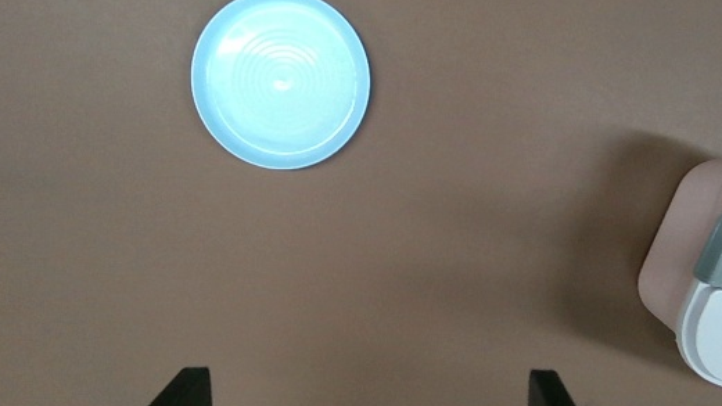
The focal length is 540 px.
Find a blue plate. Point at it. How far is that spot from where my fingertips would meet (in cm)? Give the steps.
Where the fingertips would meet: pixel (369, 400), depth ≈ 16.4 cm
Blue plate: pixel (280, 63), depth ≈ 56.6 cm
Forward = object depth - fingertip depth = 56.6 - 16.4 = 40.2 cm
Right of the fingertips ≈ -11.9 cm
Down from the fingertips ≈ -20.4 cm
Straight-line distance = √(forward² + right² + down²) = √(40.2² + (-11.9)² + (-20.4)²) = 46.6 cm
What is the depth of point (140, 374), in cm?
61.9
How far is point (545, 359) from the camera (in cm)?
64.9
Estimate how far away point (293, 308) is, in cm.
61.8
